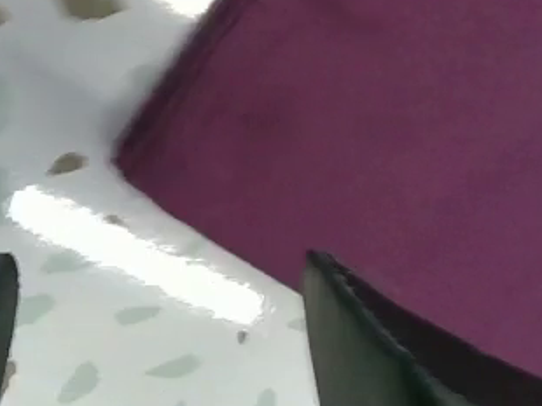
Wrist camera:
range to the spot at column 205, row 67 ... 0.200 m
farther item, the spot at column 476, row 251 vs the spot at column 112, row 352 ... the spot at column 476, row 251
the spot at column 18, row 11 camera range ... 0.176 m
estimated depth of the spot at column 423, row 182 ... 0.243 m
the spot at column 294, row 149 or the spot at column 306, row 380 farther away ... the spot at column 306, row 380
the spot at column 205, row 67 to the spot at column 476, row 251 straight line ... 0.126 m
